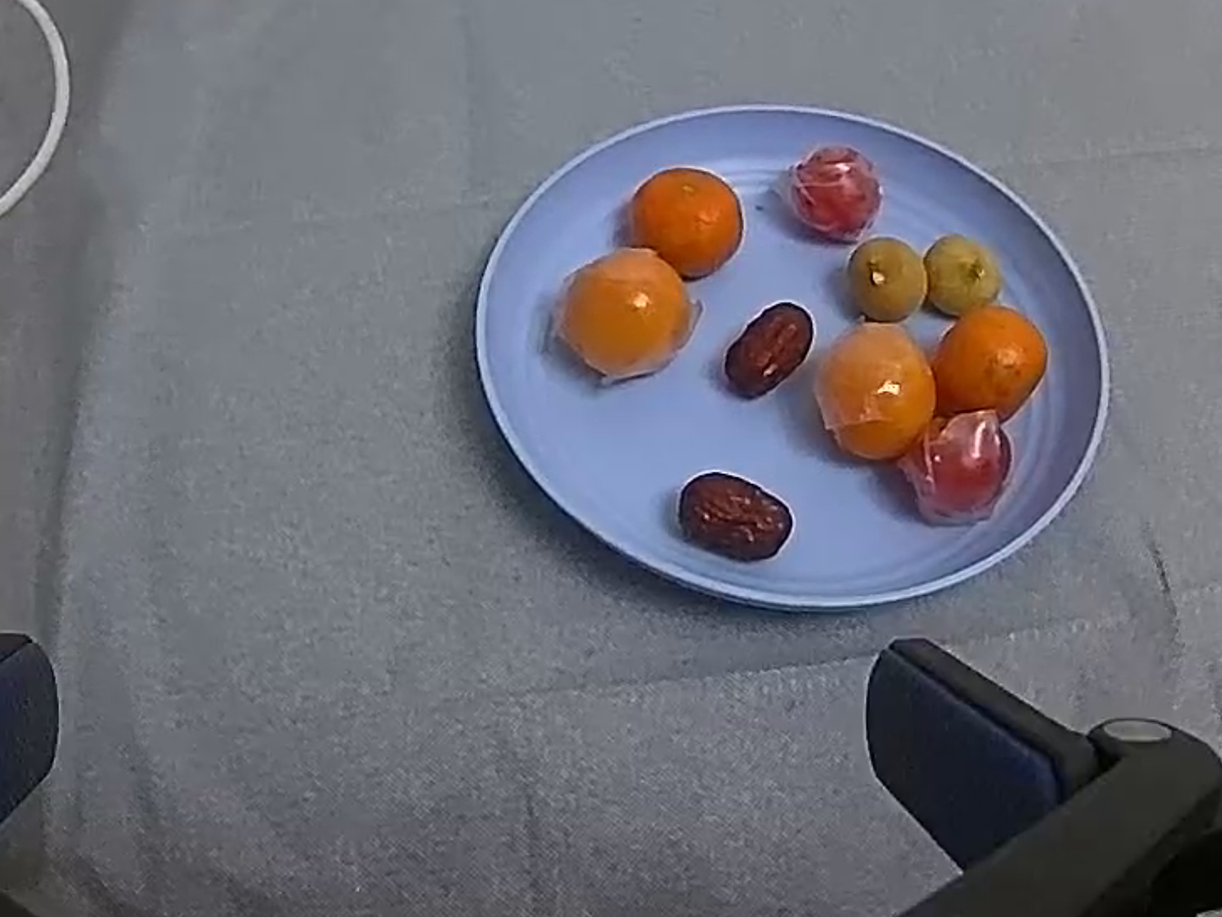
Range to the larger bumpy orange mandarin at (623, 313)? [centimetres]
That's 37.2 centimetres.

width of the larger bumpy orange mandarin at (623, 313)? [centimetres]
About 3.9 centimetres.

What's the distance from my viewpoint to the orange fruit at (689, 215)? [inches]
About 15.8 inches from the camera.

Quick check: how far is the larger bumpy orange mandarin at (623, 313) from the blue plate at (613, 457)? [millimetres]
Roughly 43 millimetres.

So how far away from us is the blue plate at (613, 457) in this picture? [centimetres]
The blue plate at (613, 457) sits about 37.0 centimetres away.

